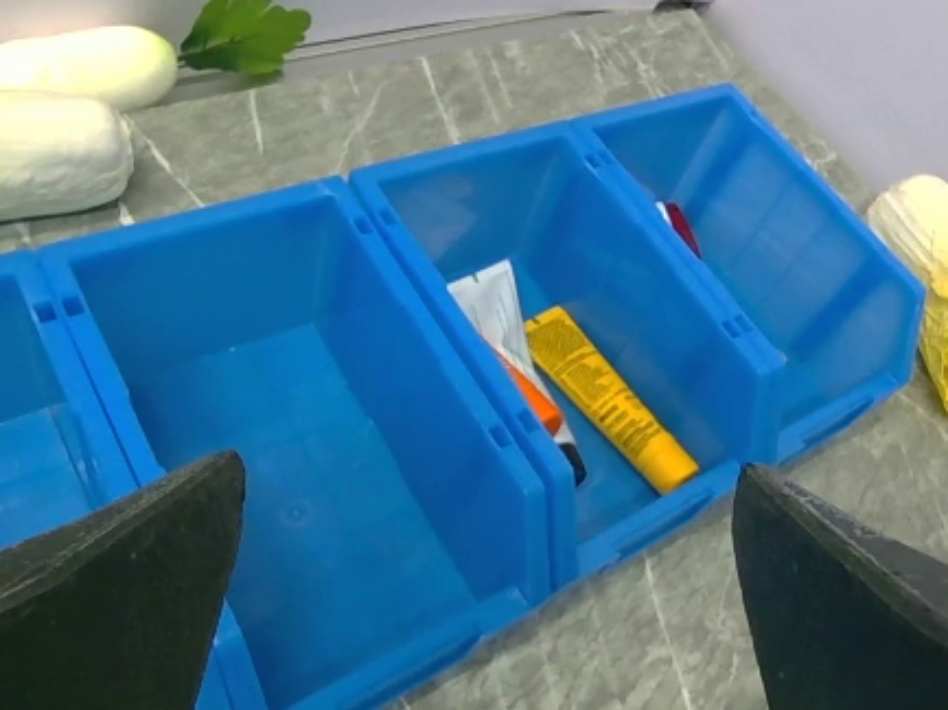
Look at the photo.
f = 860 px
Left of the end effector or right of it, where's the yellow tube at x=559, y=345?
right
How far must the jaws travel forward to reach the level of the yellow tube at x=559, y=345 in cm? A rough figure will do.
29
